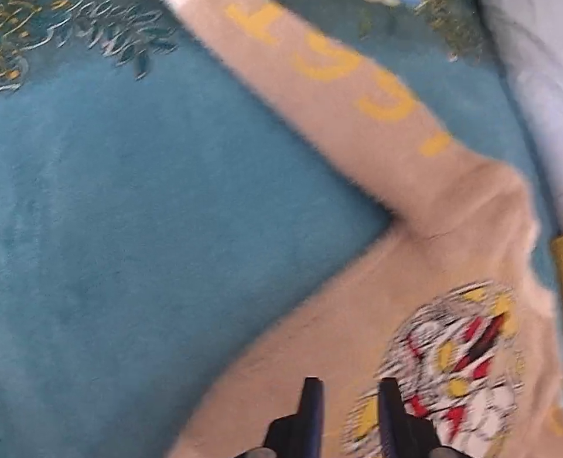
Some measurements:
the point at 69,450 camera range: 0.15 m
range to the point at 347,197: 0.28 m
camera-nearest of the point at 352,382 and the point at 294,71: the point at 352,382
spatial distance the point at 352,382 to the point at 294,71: 0.25 m
